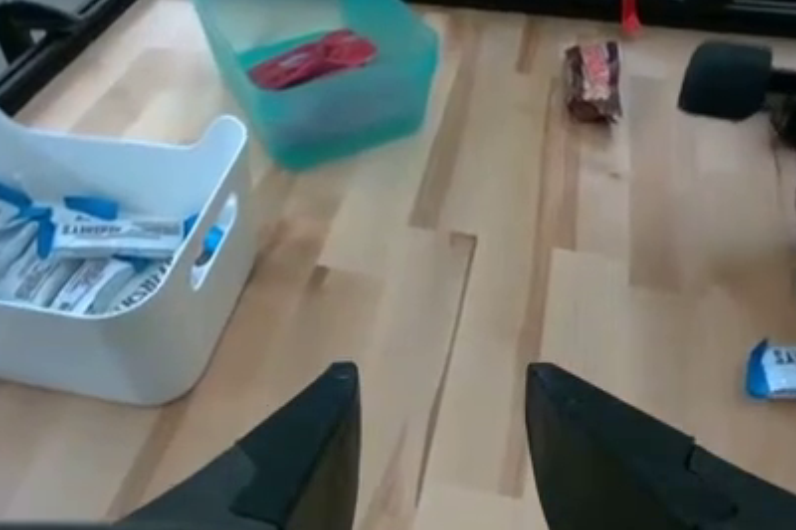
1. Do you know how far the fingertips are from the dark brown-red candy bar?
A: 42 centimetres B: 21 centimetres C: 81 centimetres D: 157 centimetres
A: 42 centimetres
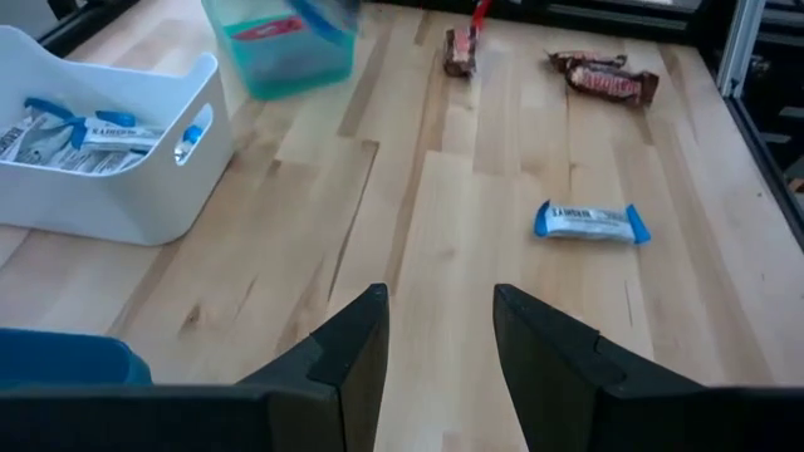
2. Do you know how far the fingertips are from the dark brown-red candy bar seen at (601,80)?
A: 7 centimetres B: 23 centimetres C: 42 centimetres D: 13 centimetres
C: 42 centimetres
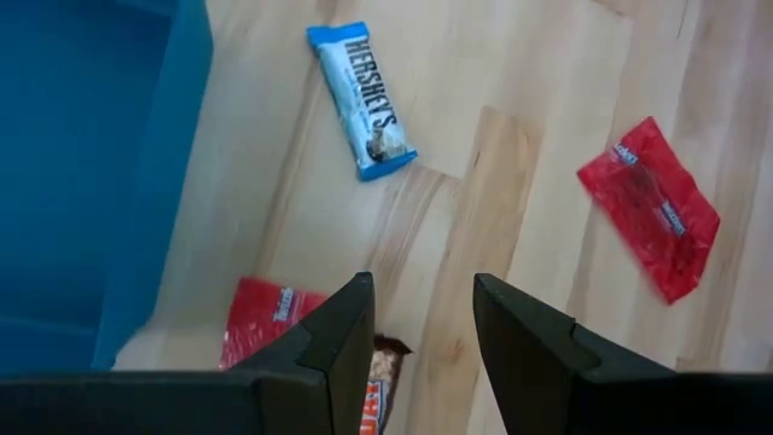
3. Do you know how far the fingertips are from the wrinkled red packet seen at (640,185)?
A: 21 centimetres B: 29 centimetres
A: 21 centimetres
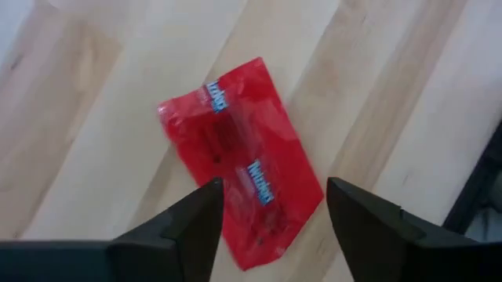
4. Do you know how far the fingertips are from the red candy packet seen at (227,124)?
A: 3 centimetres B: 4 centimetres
B: 4 centimetres
